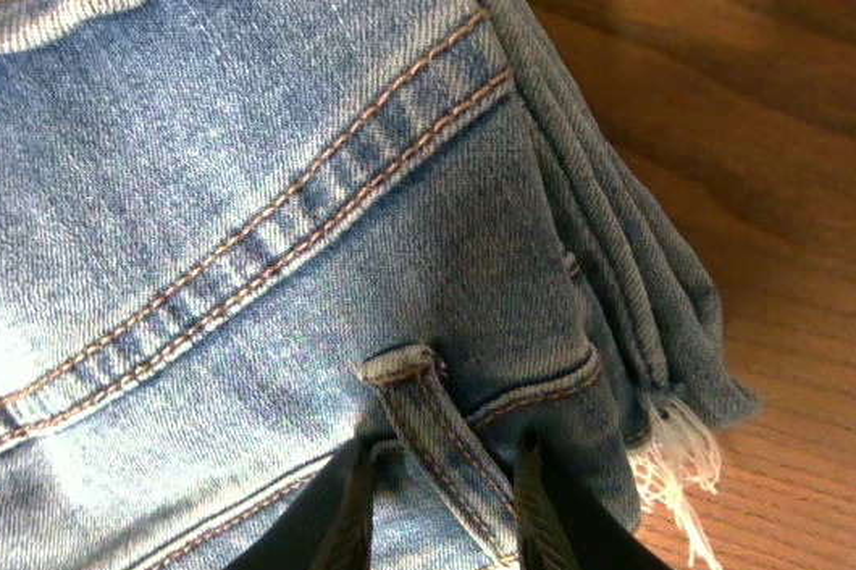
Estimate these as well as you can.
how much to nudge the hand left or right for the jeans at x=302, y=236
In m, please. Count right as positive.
-0.026

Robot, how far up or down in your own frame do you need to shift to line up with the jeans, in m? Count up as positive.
+0.038

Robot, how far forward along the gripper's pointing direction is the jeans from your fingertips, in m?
0.025

